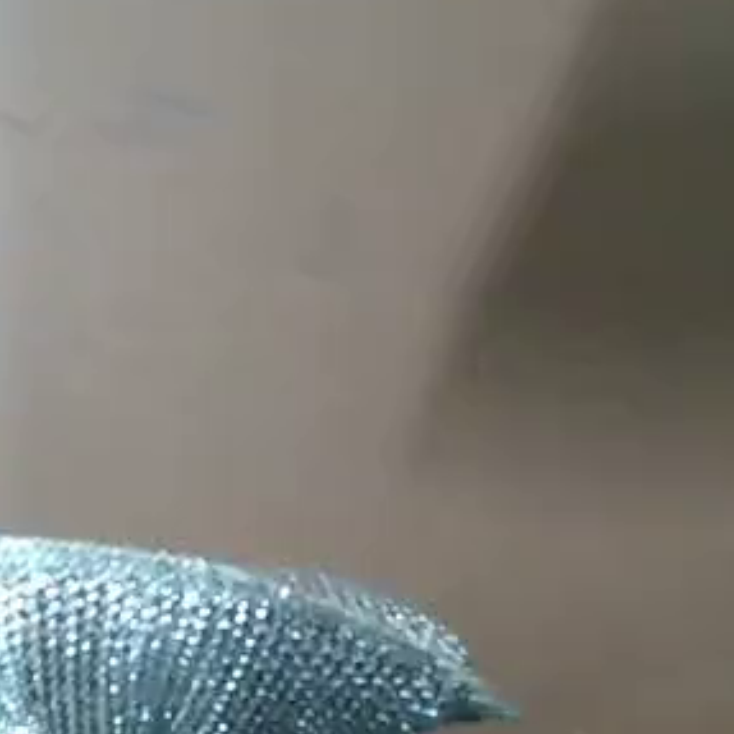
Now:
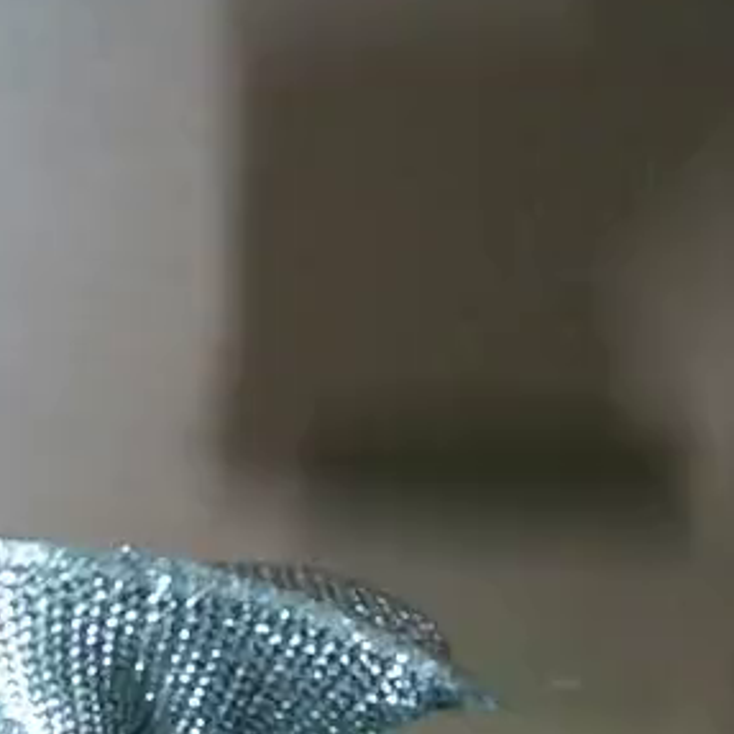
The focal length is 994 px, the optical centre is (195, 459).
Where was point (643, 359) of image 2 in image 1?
[712, 468]
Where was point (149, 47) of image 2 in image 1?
[527, 197]
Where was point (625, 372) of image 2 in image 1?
[698, 475]
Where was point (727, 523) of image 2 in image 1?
[717, 600]
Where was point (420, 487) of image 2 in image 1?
[539, 534]
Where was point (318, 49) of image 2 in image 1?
[619, 228]
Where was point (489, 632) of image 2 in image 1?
[528, 668]
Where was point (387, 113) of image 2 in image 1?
[638, 275]
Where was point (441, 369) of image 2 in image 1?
[592, 448]
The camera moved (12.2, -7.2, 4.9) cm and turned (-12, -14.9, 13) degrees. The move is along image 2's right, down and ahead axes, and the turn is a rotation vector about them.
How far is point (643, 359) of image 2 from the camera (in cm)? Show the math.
Match in image 1: (712, 468)
Lens distortion: small
Without the rotation = (712, 468) rotated by (12, 14.9, -13) degrees = (1088, 56)
Disparity in x = 1088 - 643 = 445 px
Pixels from centre = 1088 - 195 = 893 px
Depth = (focal length * move right - pixels from centre * move ahead) / disparity = (994 * 12.2 - 893 * 4.9) / 445 = (12126.8 - 4375.7) / 445 = 7751.1 / 445 = 17.4 cm
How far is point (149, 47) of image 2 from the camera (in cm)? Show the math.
Match in image 1: (527, 197)
Lens distortion: small
Without the rotation = (527, 197) rotated by (12, 14.9, -13) degrees = (785, -217)
Disparity in x = 785 - 149 = 636 px
Pixels from centre = 785 - 195 = 590 px
Depth = (focal length * move right - pixels from centre * move ahead) / disparity = (994 * 12.2 - 590 * 4.9) / 636 = (12126.8 - 2891) / 636 = 9235.8 / 636 = 14.5 cm
